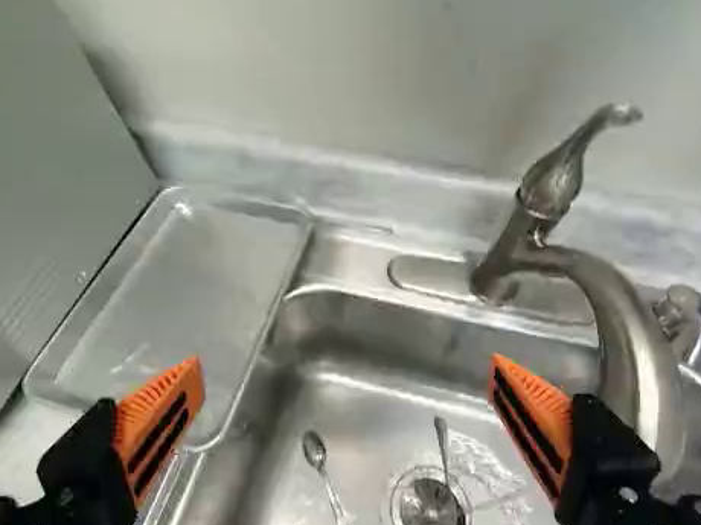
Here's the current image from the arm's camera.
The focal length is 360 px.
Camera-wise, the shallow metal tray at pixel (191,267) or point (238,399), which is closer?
point (238,399)

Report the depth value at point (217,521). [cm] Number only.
41.6

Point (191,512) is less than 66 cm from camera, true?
Yes.

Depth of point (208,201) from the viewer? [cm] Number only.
53.8

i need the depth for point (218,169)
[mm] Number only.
525

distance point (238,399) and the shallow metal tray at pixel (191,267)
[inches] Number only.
8.1

